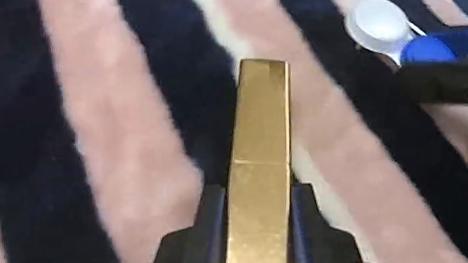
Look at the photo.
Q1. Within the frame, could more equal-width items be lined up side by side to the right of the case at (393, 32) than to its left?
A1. no

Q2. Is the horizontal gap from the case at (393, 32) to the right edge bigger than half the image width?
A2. no

